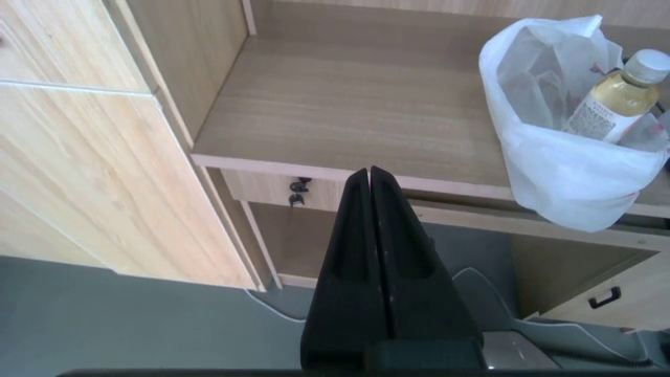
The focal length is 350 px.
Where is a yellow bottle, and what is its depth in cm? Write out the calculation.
Position in the image: (619, 93)
Edges: (604, 78), (641, 116)
Size in pixels = √((641 − 604)² + (116 − 78)²) = 53 px
Actual size ≈ 6.4 cm
Depth = focal length × actual size / size in pixels = 350 × 6.4 / 53 = 42.3 cm
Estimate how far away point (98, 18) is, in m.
0.38
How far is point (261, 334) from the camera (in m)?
1.07
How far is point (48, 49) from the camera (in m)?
0.42
